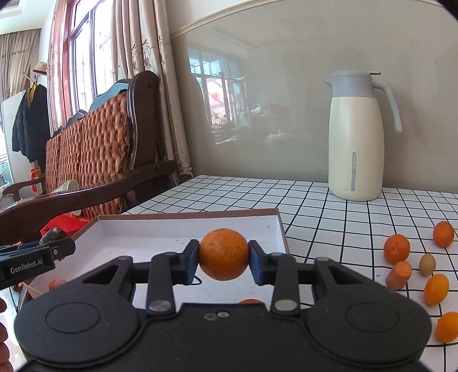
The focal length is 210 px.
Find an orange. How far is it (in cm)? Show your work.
Location: (223, 249)
Endpoints: (223, 228), (223, 280)
Size in the image = 280 - 228 = 52 px
Physical size ≈ 3.3 cm
Distance = focal length · physical size / size in the image = 210 · 3.3 / 52 = 13.3 cm
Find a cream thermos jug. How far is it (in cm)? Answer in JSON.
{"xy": [357, 144], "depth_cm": 34.6}
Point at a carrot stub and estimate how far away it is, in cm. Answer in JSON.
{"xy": [400, 274], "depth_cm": 15.9}
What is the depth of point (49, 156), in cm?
129.9
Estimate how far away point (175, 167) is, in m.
0.711
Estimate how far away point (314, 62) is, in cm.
44.1
